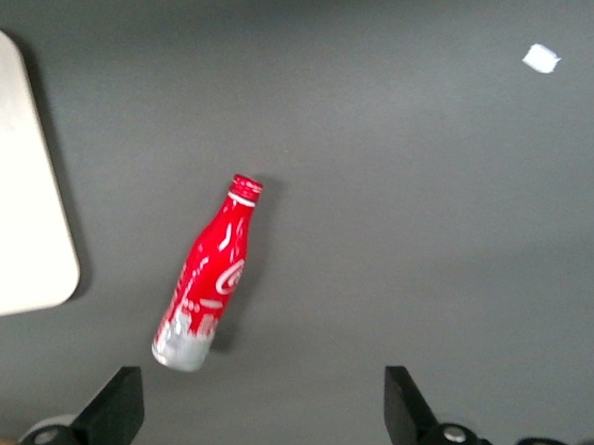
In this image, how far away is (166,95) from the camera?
1.257ft

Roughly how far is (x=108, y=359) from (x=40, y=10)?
34.1 centimetres

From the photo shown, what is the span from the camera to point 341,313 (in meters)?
0.420

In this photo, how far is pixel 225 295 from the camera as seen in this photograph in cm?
37.5

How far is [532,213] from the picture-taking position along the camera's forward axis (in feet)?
1.358

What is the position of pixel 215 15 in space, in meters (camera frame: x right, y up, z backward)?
(-0.075, 0.190, -0.377)

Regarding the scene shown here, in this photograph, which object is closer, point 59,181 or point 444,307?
point 59,181

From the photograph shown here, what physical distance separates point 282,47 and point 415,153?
160 millimetres

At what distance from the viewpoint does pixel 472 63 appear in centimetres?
39.3

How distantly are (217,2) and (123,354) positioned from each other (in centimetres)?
35.6

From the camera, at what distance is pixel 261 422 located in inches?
16.97

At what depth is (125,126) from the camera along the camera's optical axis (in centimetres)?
38.5

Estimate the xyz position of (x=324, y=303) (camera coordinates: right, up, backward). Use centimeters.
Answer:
(2.7, -8.3, -41.8)

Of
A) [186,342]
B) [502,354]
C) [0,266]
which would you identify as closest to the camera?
[186,342]

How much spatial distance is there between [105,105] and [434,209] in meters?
0.331

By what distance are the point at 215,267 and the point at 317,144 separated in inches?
5.93

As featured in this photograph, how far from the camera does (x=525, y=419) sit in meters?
0.443

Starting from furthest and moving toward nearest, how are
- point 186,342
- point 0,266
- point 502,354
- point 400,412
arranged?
point 502,354, point 0,266, point 186,342, point 400,412

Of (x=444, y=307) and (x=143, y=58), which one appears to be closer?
(x=143, y=58)

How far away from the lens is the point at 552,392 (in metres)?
0.440

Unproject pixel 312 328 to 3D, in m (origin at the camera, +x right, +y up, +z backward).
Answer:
(0.016, -0.109, -0.421)

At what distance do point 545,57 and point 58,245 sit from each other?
501 millimetres

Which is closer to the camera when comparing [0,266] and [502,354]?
[0,266]
